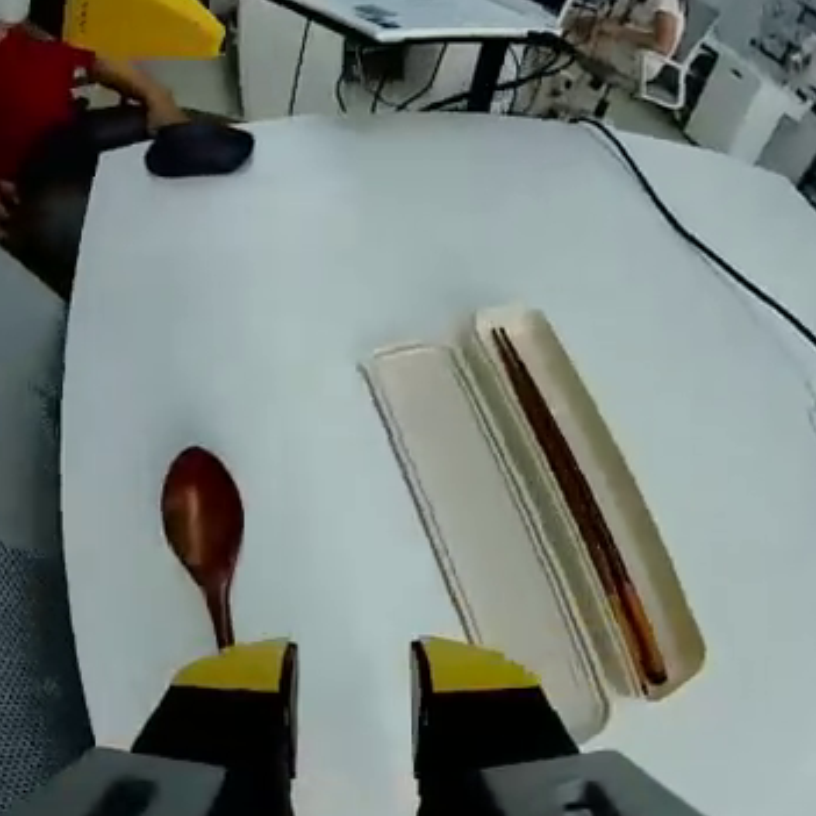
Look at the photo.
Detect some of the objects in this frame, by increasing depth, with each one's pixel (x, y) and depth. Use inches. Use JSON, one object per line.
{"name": "brown wooden spoon", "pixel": [201, 503], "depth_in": 8.9}
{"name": "black computer mouse", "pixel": [201, 147], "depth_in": 14.3}

